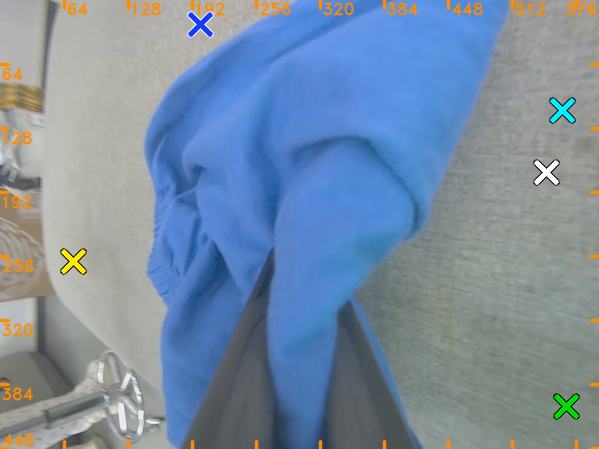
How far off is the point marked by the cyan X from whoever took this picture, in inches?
~3.8 inches
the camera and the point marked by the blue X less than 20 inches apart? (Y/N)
Y
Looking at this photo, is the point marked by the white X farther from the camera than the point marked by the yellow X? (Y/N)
N
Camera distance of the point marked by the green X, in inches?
~3.9 inches
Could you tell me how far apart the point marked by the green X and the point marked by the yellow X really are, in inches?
~17.2 inches
